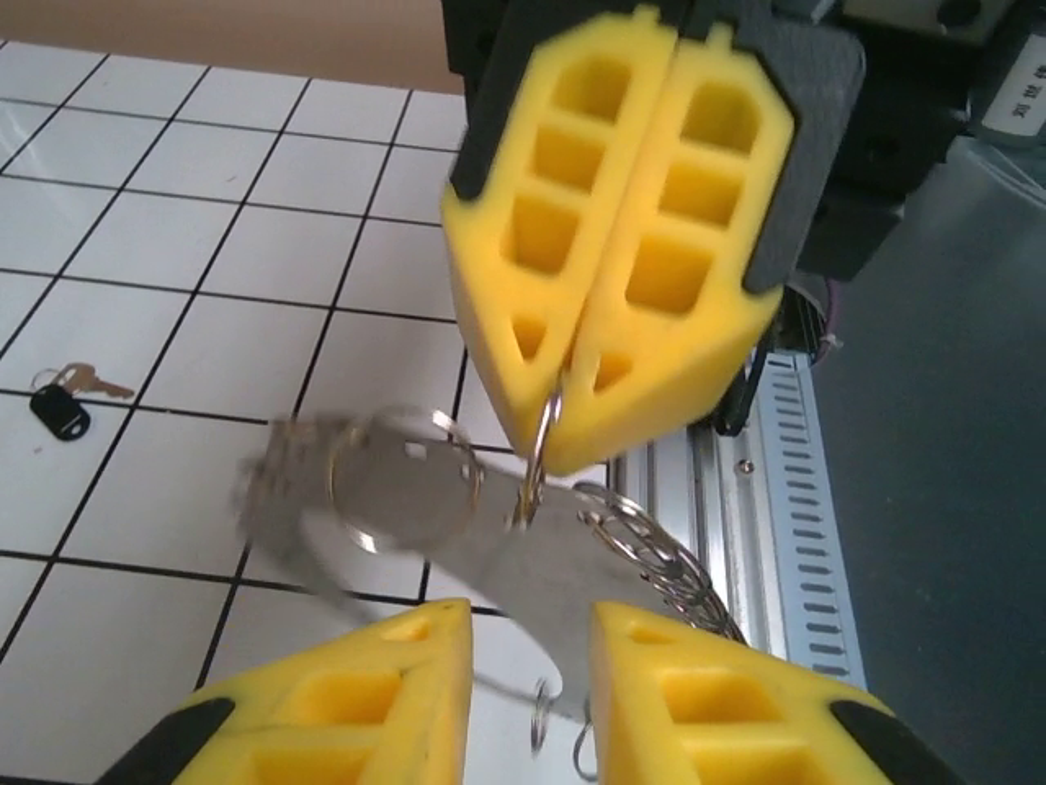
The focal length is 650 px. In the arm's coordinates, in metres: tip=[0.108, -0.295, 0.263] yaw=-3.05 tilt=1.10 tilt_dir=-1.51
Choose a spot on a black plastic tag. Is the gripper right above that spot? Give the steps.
Black plastic tag: at (53, 404)
Where the gripper would land: below the image
Error right in the image ~ -0.275 m
Error up in the image ~ 0.200 m
Image right, in the arm's axes = (cos(yaw), sin(yaw)) = (cos(-3.05), sin(-3.05)) = (-0.996, -0.091)
Image up, in the arm's axes = (-sin(yaw), cos(yaw)) = (0.091, -0.996)
Move = error right * image right + error up * image up = -0.275 * (-0.996, -0.091) + 0.200 * (0.091, -0.996) = (0.292, -0.174) m
Goal = tip + move = (0.108, -0.295) + (0.292, -0.174) = (0.400, -0.469) m
Length of the move = sqrt(0.292**2 + (-0.174)**2) = 0.340 m
Lined up (within 0.02 m)? 0.340 >= 0.02, so no
